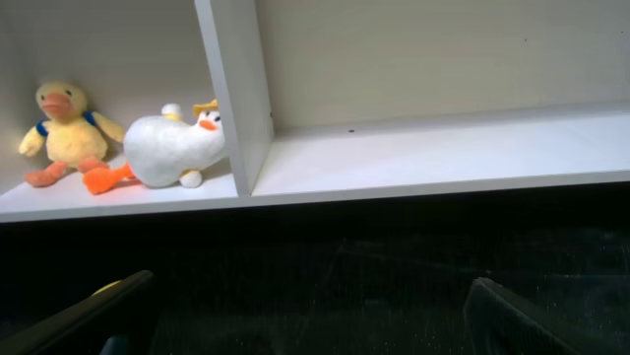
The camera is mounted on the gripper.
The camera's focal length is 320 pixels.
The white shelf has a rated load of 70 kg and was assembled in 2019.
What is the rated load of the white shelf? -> 70 kg
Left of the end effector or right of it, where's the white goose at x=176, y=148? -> left
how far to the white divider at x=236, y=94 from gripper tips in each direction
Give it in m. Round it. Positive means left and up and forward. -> (0.08, 0.00, 0.22)
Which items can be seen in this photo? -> The photo shows a yellow duck plush toy, a white goose plush toy, a white shelf with a vertical divider, and two dark gripper fingers.
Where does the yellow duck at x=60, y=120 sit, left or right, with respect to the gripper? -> left
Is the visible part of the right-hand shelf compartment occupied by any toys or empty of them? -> Empty of toys
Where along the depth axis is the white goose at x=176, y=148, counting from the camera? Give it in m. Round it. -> 0.32
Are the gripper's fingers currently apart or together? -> The gripper is open, with its two fingers far apart.
